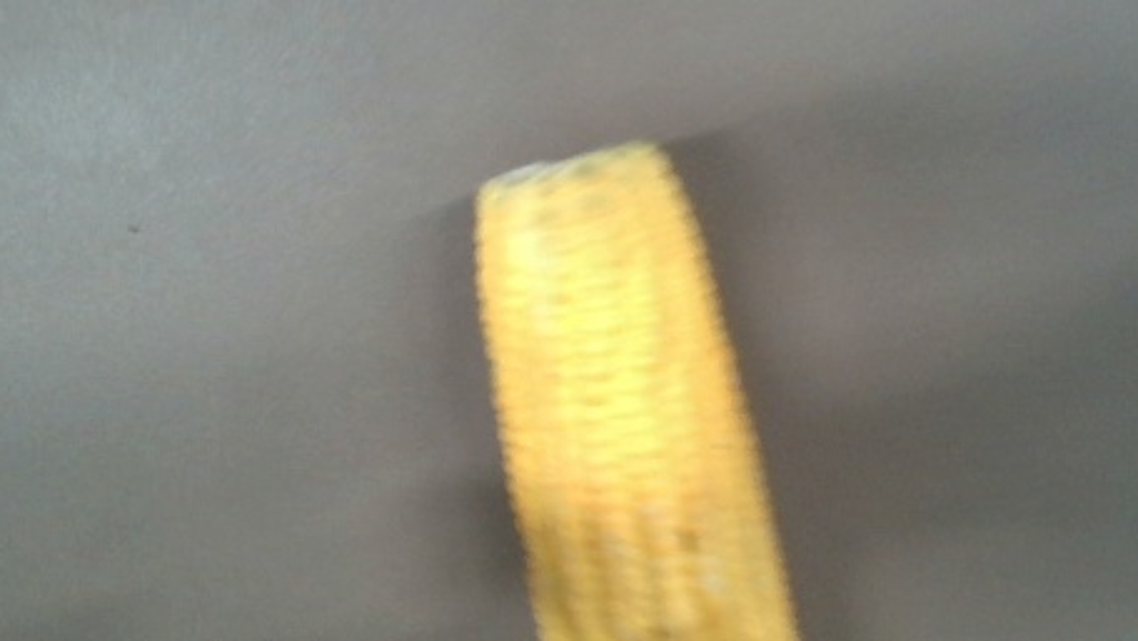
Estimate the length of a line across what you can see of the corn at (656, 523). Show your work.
Physical size ≈ 4.9 cm
Endpoints: (524, 553), (771, 499)
Apparent size = √((771 - 524)² + (553 - 499)²) = 253 px
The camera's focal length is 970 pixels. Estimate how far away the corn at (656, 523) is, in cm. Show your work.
Depth = focal length × physical size / apparent size = 970 × 4.9 / 253 = 18.8 cm
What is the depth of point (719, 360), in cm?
18.1
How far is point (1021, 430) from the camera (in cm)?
22.2
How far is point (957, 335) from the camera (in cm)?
21.7
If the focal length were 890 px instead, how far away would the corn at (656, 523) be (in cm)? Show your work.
Depth = focal length × physical size / apparent size = 890 × 4.9 / 253 = 17.2 cm
